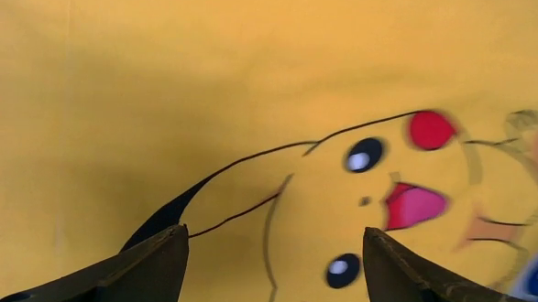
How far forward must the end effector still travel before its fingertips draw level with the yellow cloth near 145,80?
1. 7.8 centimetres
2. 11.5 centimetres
1. 7.8 centimetres
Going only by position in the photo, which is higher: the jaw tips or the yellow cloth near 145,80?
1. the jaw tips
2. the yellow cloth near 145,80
2. the yellow cloth near 145,80
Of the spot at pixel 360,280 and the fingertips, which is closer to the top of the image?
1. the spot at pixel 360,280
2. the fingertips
2. the fingertips
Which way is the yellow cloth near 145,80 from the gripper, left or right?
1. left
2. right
1. left
